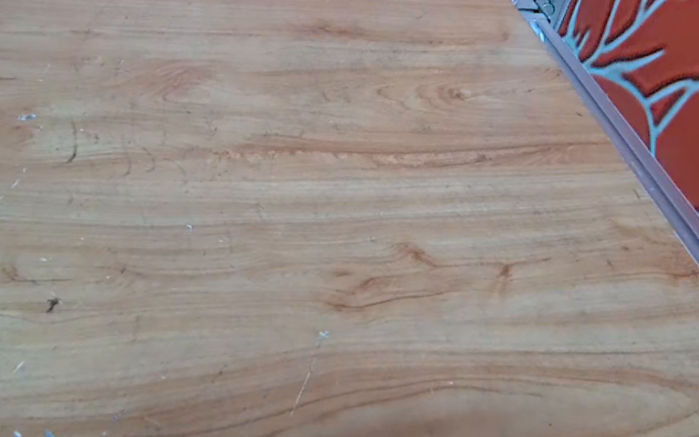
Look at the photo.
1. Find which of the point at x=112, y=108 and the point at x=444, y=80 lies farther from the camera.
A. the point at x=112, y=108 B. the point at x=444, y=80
B
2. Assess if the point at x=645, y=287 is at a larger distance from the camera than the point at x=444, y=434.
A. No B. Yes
B
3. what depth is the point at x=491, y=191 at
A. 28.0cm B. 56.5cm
A
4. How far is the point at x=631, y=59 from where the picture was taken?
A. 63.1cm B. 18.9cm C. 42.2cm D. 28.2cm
C
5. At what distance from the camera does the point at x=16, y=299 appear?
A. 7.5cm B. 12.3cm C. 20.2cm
C
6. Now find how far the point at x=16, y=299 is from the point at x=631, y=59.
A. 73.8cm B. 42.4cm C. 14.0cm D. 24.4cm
B
